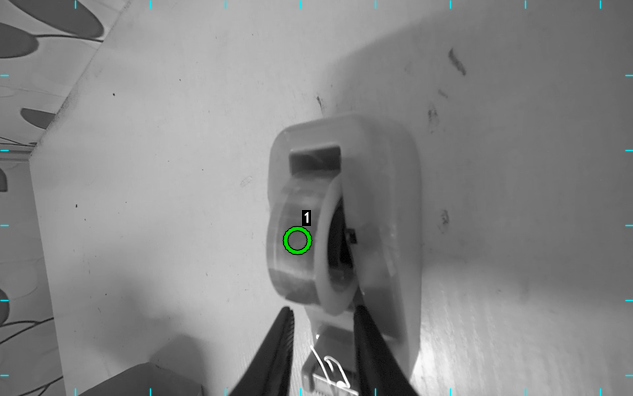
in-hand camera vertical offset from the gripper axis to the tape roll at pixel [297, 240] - 44 millimetres up.
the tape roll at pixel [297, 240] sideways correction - 7 millimetres left.
